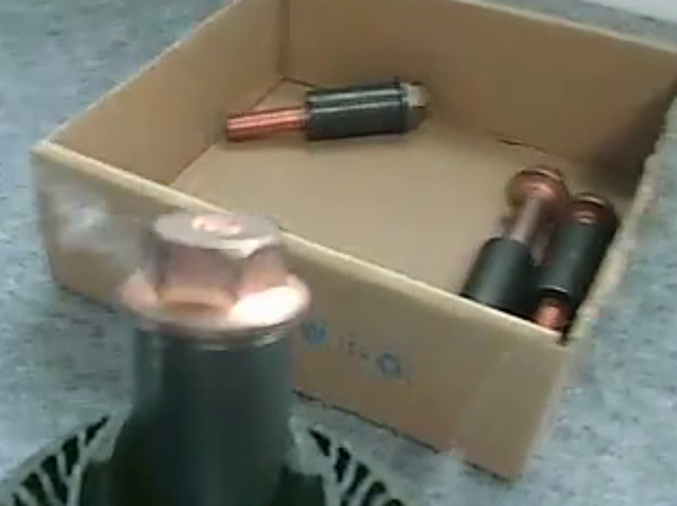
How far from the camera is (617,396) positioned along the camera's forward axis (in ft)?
0.899

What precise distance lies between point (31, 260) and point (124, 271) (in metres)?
0.051

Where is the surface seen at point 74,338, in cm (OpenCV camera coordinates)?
(-7.8, 2.5, 28.2)

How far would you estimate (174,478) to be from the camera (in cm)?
10.4

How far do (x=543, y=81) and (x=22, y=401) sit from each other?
204 millimetres

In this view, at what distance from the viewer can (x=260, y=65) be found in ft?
1.218

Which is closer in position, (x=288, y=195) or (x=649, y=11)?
(x=288, y=195)

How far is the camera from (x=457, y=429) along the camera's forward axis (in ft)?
0.810

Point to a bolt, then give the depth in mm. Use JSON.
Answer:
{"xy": [213, 271], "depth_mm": 97}

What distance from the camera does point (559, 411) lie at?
10.58 inches

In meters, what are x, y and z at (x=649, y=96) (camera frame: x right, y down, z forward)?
(0.102, -0.052, 0.331)

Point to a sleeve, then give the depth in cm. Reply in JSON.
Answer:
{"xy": [202, 455], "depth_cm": 10.2}

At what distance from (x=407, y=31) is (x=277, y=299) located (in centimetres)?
27.2

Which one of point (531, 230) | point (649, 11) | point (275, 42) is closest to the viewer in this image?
point (531, 230)

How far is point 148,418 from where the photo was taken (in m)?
0.103

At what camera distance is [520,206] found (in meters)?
0.316

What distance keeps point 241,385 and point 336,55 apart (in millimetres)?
291

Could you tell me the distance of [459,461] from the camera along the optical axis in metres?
0.254

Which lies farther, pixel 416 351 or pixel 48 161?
pixel 48 161
